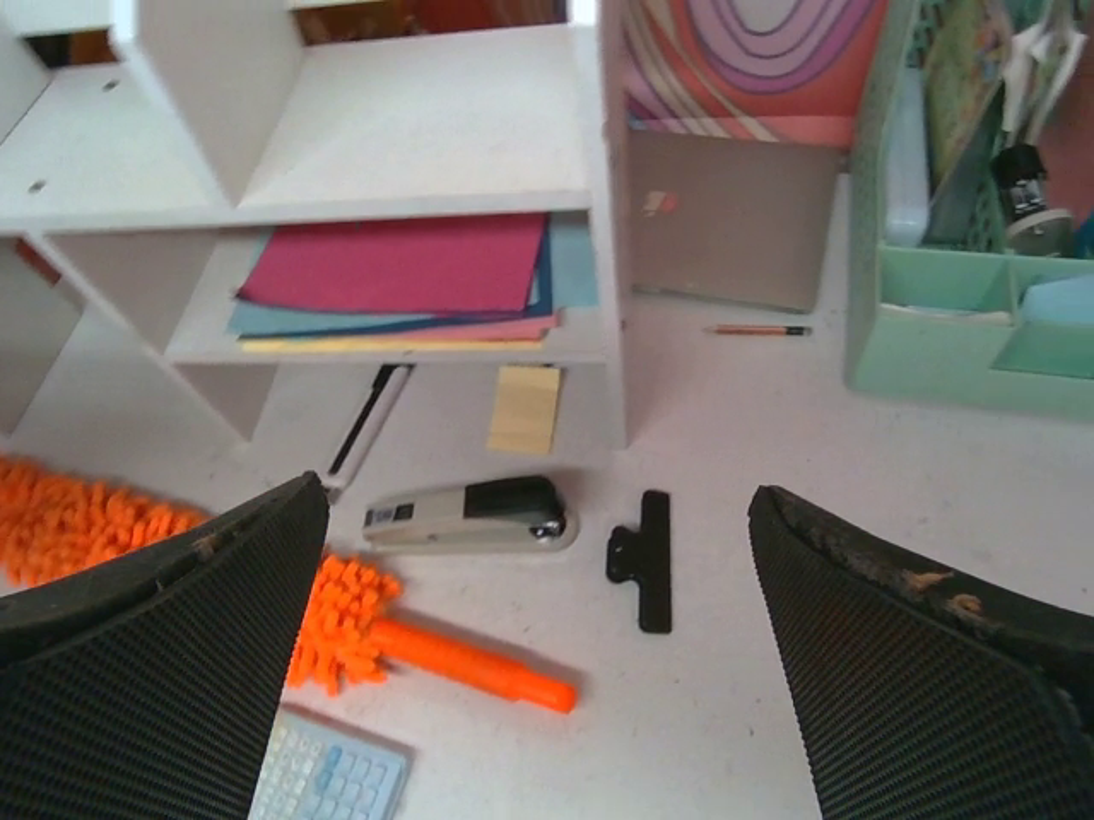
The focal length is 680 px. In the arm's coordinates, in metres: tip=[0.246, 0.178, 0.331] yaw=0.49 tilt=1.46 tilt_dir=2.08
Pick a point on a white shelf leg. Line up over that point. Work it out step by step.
White shelf leg: at (217, 64)
Going straight down, the gripper lands at: (626, 731)
Offset right in the picture ≈ -0.166 m
Offset up in the picture ≈ 0.254 m
Picture right, in the arm's axes = (cos(yaw), sin(yaw)) = (cos(0.49), sin(0.49)) = (0.882, 0.471)
Picture up, in the arm's axes = (-sin(yaw), cos(yaw)) = (-0.471, 0.882)
Move = offset right * picture right + offset up * picture up = -0.166 * (0.882, 0.471) + 0.254 * (-0.471, 0.882) = (-0.266, 0.146) m
Target = tip + move = (0.246, 0.178) + (-0.266, 0.146) = (-0.020, 0.324) m
Distance to move = sqrt((-0.266)^2 + 0.146^2) = 0.303 m
Lined up before moving (within 0.02 m)? 0.303 >= 0.02, so no
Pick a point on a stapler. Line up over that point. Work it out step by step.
Stapler: at (510, 513)
Going straight down, the gripper lands at: (626, 731)
Offset right in the picture ≈ -0.067 m
Offset up in the picture ≈ 0.127 m
Picture right, in the arm's axes = (cos(yaw), sin(yaw)) = (cos(0.49), sin(0.49)) = (0.882, 0.471)
Picture up, in the arm's axes = (-sin(yaw), cos(yaw)) = (-0.471, 0.882)
Move = offset right * picture right + offset up * picture up = -0.067 * (0.882, 0.471) + 0.127 * (-0.471, 0.882) = (-0.119, 0.080) m
Target = tip + move = (0.246, 0.178) + (-0.119, 0.080) = (0.127, 0.258) m
Distance to move = sqrt((-0.119)^2 + 0.080^2) = 0.143 m
Lined up before moving (within 0.02 m)? 0.143 >= 0.02, so no
